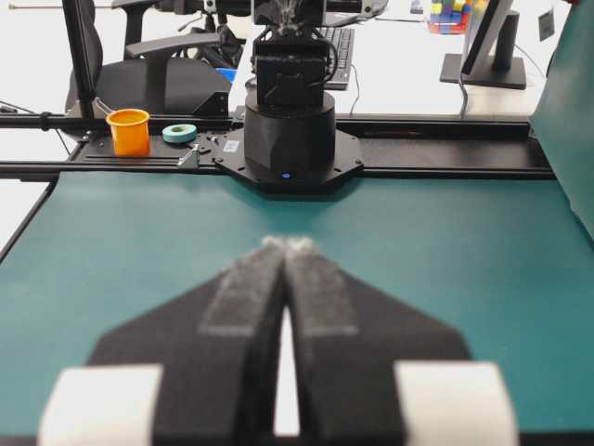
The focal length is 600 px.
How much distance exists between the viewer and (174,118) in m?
0.977

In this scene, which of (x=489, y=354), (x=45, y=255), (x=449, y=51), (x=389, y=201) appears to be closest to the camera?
(x=489, y=354)

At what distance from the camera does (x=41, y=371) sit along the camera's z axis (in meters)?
0.520

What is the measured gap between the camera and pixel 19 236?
70.9 cm

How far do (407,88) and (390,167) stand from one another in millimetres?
382

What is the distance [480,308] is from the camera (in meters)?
0.601

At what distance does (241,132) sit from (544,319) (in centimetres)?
51.3

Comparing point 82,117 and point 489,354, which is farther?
point 82,117

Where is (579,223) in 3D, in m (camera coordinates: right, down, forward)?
(0.356, -0.010, 0.750)

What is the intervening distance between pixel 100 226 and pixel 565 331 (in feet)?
1.718

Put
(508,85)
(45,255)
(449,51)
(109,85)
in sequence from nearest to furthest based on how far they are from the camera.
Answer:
1. (45,255)
2. (508,85)
3. (449,51)
4. (109,85)

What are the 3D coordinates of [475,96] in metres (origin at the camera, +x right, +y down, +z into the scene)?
(0.349, -0.259, 1.154)

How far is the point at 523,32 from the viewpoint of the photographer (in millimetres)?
1517

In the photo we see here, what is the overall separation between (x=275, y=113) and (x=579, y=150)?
1.228 ft

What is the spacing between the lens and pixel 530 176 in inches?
33.54

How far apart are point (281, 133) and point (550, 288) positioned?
0.355 meters

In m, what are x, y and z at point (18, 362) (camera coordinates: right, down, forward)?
(-0.241, 0.115, 0.528)

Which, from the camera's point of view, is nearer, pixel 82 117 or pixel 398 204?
pixel 398 204

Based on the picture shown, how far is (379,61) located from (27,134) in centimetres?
75.5

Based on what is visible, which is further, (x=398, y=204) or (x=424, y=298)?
(x=398, y=204)

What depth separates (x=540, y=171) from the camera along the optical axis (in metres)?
0.861

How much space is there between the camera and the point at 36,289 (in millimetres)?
619

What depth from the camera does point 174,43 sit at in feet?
5.205
